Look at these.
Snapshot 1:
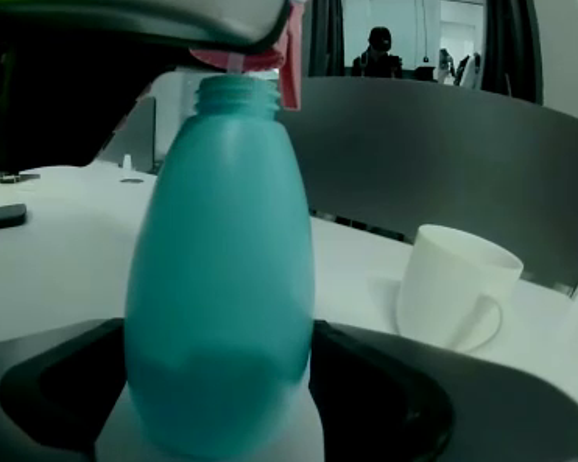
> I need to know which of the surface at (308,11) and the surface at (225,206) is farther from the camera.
surface at (308,11)
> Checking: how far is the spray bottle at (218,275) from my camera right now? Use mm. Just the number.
58
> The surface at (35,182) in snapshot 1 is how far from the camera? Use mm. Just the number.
364
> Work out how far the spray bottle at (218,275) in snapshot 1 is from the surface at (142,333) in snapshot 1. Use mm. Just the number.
32
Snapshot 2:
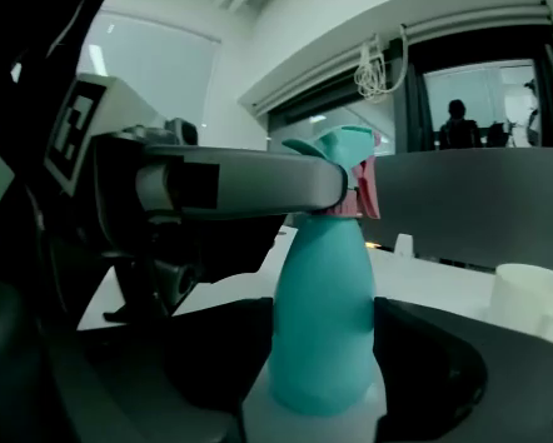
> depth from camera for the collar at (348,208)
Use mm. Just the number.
94
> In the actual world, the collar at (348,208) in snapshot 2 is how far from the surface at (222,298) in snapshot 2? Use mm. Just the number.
235
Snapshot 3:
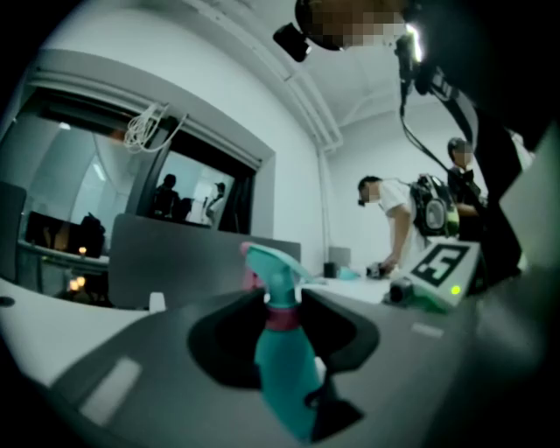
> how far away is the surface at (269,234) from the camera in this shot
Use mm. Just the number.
895
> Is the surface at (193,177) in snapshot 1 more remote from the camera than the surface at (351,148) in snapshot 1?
No.
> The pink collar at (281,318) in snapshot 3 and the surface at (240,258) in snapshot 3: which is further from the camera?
surface at (240,258) in snapshot 3
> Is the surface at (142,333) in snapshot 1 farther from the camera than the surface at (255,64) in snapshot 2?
No.
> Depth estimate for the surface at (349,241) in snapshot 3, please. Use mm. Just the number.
1813
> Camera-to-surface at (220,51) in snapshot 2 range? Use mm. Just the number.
1359
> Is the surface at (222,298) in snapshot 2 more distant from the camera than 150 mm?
Yes.
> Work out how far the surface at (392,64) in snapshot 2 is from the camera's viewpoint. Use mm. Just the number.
625
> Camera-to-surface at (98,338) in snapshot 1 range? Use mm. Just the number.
54
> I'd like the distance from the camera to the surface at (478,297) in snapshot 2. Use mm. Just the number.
171
